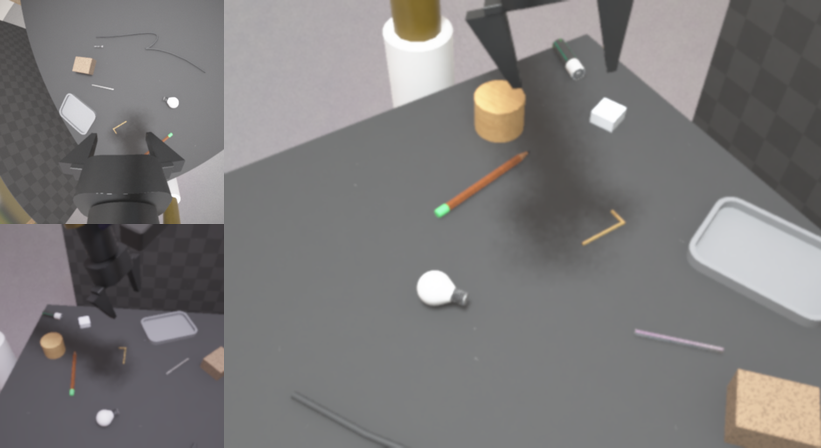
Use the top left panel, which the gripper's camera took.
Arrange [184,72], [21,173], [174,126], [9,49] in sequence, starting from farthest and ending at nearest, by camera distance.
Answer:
[9,49], [21,173], [174,126], [184,72]

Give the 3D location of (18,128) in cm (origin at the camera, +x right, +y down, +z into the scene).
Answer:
(-53.1, 9.2, 54.6)

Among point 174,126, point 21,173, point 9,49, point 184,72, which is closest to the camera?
point 184,72

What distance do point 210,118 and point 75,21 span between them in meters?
0.631

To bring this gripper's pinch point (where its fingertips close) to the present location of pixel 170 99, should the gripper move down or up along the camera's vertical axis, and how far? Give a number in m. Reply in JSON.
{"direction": "up", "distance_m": 0.066}

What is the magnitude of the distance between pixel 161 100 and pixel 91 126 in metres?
0.258

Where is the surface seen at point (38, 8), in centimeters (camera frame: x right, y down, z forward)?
(-47.2, -62.8, 46.0)

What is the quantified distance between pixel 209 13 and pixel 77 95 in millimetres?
594

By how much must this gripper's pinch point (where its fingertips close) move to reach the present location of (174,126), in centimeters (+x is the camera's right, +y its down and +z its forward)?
(18.4, 1.6, 20.2)

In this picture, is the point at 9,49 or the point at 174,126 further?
the point at 9,49

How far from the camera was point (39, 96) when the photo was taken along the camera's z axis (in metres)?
0.818

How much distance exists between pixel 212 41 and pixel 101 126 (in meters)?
0.497

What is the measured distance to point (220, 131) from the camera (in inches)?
11.66

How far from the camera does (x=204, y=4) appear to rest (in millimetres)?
229

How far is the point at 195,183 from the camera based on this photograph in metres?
1.063

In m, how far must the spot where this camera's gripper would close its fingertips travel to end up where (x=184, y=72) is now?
0.307

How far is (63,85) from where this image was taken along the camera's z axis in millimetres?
454

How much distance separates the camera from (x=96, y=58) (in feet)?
1.296

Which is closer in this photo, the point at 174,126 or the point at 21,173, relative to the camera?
the point at 174,126

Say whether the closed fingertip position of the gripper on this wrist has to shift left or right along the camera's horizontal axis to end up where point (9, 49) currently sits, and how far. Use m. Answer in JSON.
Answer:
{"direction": "left", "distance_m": 0.888}

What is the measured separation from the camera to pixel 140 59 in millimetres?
350

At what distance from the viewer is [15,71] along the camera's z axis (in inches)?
26.80

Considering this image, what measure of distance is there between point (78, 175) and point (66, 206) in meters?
0.670

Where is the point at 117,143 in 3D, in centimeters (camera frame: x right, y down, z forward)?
(1.9, 11.0, 41.9)

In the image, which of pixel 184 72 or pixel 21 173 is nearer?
pixel 184 72

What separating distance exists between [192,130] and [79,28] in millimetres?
559

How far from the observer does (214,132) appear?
304mm
